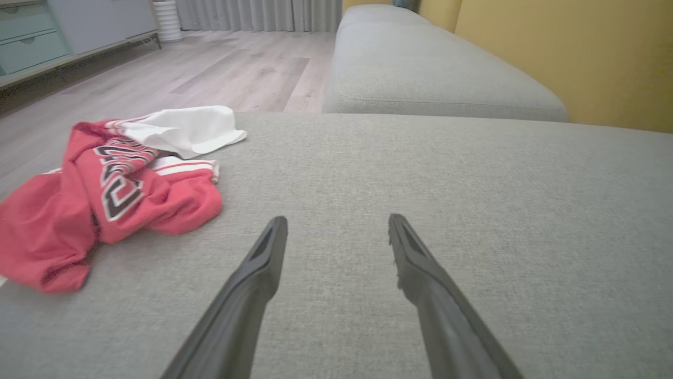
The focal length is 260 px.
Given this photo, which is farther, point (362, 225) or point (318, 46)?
point (318, 46)

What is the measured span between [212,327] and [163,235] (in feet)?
0.59

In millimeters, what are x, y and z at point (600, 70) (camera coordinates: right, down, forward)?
(573, -284, 523)

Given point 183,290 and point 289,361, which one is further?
point 183,290

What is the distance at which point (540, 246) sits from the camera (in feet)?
0.62

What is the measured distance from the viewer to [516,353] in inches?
5.52

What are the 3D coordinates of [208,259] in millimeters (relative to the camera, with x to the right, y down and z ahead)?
(-93, 43, 186)

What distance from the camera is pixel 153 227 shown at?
19.4 centimetres

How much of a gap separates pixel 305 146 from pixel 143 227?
0.18 meters

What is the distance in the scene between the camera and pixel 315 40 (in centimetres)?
273.9

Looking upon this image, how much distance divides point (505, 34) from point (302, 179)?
1.05 m

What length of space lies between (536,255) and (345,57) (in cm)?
75.8

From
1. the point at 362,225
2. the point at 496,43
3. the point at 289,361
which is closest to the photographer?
the point at 289,361

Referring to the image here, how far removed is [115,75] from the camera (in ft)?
5.78

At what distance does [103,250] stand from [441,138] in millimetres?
356

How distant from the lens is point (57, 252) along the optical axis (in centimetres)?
17.4

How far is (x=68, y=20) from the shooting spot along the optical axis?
4.957 ft

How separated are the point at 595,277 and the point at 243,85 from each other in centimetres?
181.1

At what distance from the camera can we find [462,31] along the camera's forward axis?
1.23 m

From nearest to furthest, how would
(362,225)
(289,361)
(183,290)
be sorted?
(289,361) → (183,290) → (362,225)

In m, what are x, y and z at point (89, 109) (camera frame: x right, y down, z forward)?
(-1.320, -0.488, 1.314)

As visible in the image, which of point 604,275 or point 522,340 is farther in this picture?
point 604,275

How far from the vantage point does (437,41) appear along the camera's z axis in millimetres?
880
